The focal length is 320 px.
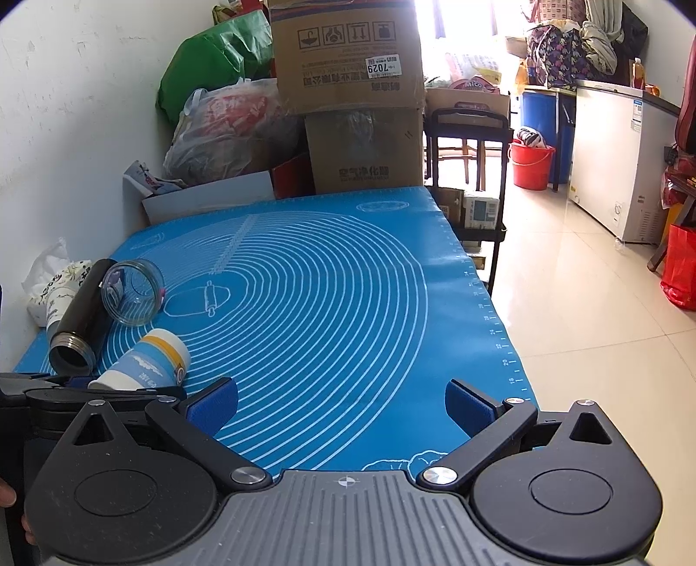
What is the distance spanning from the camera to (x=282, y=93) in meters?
0.49

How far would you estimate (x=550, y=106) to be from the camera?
5.120 ft

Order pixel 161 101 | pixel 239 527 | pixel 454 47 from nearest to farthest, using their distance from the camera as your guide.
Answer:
pixel 239 527 < pixel 454 47 < pixel 161 101

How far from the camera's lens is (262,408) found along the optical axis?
0.24 metres

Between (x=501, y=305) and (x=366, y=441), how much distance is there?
0.95 metres

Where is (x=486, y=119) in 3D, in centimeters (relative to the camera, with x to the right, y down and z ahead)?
(29.9, -40.1, 57.2)

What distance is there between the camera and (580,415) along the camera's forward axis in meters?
0.07

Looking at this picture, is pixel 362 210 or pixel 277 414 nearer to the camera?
pixel 277 414

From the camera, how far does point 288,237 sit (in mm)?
482

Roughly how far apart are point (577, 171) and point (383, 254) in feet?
6.54

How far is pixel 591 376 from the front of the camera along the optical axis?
0.71m

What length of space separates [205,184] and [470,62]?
664 mm

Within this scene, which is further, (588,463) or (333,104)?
(333,104)

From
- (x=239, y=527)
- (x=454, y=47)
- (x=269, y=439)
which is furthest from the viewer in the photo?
(x=454, y=47)

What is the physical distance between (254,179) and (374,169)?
0.815ft

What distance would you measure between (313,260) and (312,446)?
10.13 inches

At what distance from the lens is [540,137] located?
1.67m

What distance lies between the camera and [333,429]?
217 mm

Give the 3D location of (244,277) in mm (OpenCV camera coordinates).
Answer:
(-132, -35, 401)

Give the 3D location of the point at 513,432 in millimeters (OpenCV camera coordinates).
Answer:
(43, 33, 71)

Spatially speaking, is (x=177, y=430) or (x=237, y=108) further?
(x=237, y=108)

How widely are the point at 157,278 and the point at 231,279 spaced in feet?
0.32

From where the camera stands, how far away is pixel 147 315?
0.35 m
